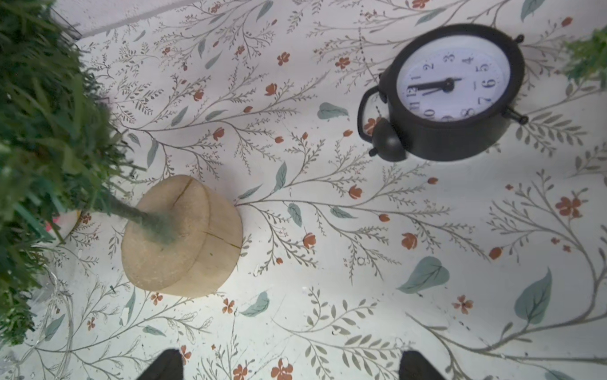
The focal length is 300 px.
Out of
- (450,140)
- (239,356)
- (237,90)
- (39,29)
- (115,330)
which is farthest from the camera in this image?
(237,90)

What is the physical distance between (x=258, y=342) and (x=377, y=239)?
0.120m

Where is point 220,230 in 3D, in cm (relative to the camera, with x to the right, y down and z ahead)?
(-6.9, 3.1, 24.3)

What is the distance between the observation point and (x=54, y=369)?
0.961ft

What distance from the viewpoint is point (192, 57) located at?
1.352 feet

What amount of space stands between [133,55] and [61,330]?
384mm

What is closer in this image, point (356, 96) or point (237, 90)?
point (356, 96)

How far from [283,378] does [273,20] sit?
0.366 meters

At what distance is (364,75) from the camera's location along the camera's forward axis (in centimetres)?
29.3

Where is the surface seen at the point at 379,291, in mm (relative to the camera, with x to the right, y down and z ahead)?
(55, 68, 214)

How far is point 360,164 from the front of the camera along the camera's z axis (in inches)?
10.16

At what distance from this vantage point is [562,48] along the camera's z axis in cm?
23.6

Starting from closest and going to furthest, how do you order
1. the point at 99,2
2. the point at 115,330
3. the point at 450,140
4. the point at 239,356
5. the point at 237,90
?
1. the point at 450,140
2. the point at 239,356
3. the point at 115,330
4. the point at 237,90
5. the point at 99,2

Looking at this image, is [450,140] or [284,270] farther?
[284,270]

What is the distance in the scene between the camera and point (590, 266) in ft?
0.591

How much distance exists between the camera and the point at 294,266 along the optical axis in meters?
0.245

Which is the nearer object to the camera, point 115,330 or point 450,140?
point 450,140

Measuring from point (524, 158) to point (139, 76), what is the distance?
1.591ft

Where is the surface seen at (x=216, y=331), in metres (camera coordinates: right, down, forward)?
(-0.074, 0.113, 0.247)

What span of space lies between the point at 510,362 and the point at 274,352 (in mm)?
153

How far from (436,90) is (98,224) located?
0.388m

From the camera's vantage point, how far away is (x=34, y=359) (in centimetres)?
30.8

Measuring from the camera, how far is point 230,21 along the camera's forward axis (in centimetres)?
41.1
